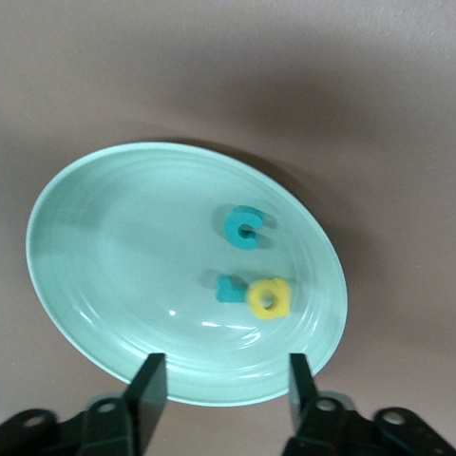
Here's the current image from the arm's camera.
In this image, is the plate located at (129, 249) less than 240 mm from the tips of the fingers?
a. No
b. Yes
b
